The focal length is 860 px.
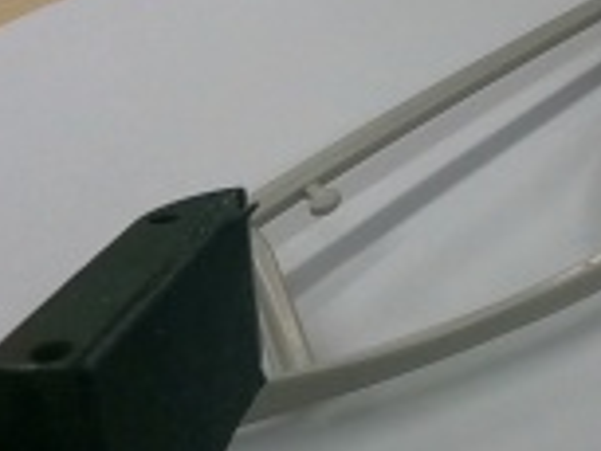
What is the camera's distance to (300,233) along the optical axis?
28.5 cm

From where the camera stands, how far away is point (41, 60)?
0.416m

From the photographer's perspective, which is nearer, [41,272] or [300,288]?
[300,288]

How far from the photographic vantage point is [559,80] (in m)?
0.318

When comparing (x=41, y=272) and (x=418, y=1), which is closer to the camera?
(x=41, y=272)

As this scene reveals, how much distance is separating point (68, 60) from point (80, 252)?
0.458ft

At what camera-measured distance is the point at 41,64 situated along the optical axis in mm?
413

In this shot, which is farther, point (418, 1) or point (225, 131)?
point (418, 1)

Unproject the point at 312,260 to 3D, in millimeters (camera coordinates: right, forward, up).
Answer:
(5, 274, -11)

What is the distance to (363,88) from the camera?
343 mm

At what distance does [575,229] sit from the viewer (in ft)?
0.839

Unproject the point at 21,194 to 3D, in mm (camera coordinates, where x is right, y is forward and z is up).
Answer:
(-96, 337, 12)

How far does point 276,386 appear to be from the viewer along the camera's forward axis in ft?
0.725

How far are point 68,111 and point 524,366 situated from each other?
23.1cm

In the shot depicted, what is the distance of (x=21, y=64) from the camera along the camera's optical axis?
0.417m

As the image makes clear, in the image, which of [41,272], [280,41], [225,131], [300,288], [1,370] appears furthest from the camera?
[280,41]

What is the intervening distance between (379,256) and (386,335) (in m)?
0.032

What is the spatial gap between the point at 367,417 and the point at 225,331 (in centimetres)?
13.8

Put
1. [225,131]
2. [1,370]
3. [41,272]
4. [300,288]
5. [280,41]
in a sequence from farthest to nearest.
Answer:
[280,41], [225,131], [41,272], [300,288], [1,370]

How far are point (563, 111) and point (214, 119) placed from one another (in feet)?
0.447

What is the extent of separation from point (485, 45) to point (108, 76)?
16.2cm

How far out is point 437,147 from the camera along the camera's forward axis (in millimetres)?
304

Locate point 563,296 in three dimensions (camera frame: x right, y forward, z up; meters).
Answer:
(0.071, 0.224, -0.020)
